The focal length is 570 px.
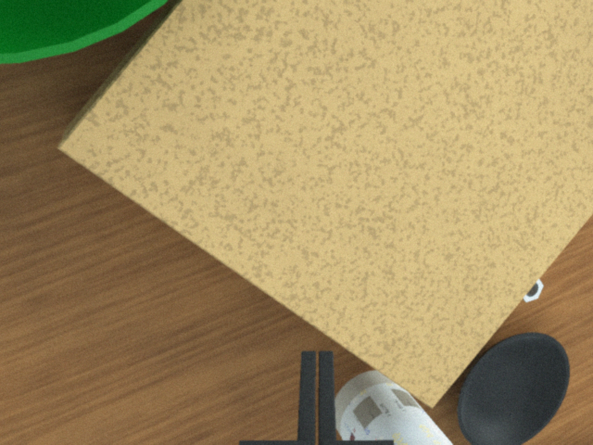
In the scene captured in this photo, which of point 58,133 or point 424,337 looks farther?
point 424,337

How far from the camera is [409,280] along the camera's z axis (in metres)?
0.274

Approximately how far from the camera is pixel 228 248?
0.241 metres

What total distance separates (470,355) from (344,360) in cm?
8.1

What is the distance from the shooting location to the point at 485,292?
11.43 inches

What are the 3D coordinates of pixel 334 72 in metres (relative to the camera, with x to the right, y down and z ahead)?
(0.016, -0.061, 0.233)

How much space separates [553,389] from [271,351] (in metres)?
0.211

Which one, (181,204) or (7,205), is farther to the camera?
(7,205)

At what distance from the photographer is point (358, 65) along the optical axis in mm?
235

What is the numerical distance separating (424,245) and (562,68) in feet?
0.352

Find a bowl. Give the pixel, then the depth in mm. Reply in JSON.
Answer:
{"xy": [513, 389], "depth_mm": 394}

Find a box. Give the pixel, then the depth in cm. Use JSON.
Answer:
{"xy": [377, 155], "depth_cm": 24.9}

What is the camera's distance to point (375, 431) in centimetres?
31.0

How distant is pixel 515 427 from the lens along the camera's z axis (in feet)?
1.297

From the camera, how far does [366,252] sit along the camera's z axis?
0.262 metres

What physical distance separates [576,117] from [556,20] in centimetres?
4.9

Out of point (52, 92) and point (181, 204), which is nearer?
point (181, 204)

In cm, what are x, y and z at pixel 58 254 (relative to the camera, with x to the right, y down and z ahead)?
(-11.3, 1.5, 28.0)

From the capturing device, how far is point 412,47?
24.0 centimetres
